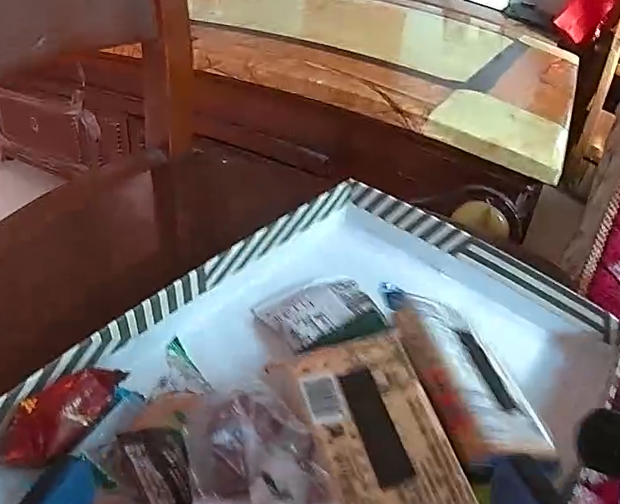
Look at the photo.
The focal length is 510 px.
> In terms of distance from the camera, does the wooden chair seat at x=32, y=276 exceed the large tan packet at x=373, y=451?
yes
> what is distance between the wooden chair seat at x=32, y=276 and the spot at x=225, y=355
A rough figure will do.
~15 cm
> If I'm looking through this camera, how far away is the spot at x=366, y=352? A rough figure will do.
~22 cm
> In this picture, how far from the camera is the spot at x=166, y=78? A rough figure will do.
~41 cm
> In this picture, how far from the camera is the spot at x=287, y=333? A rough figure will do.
~28 cm
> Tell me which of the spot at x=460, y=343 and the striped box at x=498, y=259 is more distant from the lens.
the striped box at x=498, y=259
